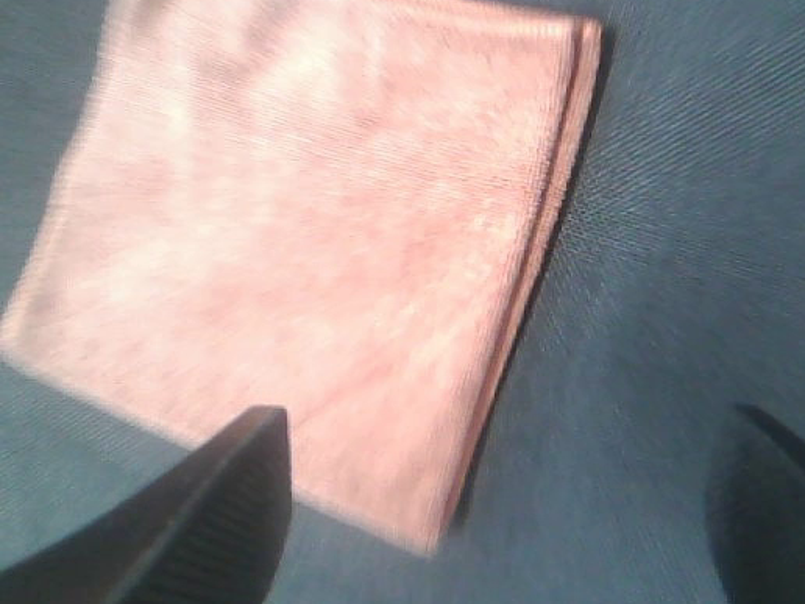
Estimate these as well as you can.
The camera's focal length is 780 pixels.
Input: Can you confirm the towel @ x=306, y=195 lies to the right of the end effector?
Output: nope
